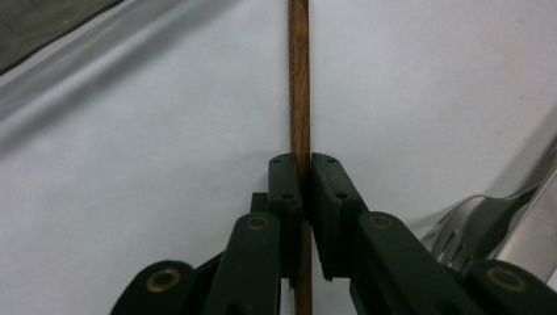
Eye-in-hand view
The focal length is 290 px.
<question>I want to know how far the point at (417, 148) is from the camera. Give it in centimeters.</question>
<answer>Depth: 11.3 cm.</answer>
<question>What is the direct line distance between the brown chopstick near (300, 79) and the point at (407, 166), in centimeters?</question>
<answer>Around 5.5 cm.</answer>
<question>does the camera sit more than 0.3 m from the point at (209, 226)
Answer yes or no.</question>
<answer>No</answer>
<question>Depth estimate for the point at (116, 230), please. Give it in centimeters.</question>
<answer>That's 10.4 cm.</answer>
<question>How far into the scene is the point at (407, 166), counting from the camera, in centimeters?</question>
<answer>It's about 11.3 cm away.</answer>
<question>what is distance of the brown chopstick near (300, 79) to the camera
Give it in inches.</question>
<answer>I'd estimate 4.3 in.</answer>
